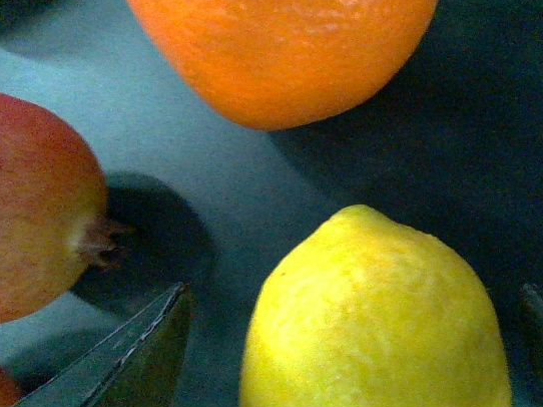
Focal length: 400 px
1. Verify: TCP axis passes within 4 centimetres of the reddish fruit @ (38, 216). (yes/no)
no
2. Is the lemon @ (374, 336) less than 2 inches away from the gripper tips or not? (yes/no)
yes
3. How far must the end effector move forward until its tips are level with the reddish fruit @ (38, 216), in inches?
Looks like 0.4 inches.
